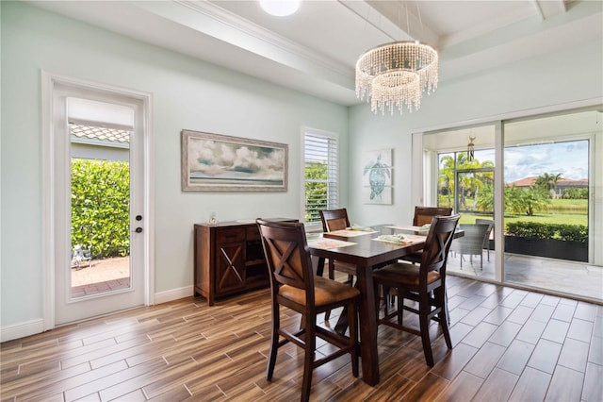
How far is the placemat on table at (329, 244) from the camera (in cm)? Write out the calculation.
Opposite edges: (308, 241), (352, 245)
True size ≈ 35.1 cm
Size in pixels = √((352 - 308)² + (245 - 241)²) = 44 px
Focal length ≈ 290 px
Distance = focal length · true size / size in pixels = 290 · 35.1 / 44 = 231.3 cm
